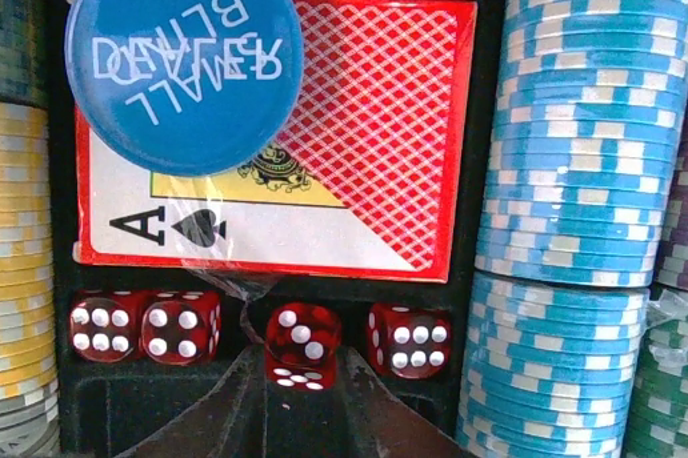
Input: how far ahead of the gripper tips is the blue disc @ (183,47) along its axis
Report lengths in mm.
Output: 36mm
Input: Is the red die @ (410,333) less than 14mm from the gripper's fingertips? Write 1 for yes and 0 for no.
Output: 0
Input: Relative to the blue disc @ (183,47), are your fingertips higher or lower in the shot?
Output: Lower
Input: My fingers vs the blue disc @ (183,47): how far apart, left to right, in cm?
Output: Left by 2.5cm
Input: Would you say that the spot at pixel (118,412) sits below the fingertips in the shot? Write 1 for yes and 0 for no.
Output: 1
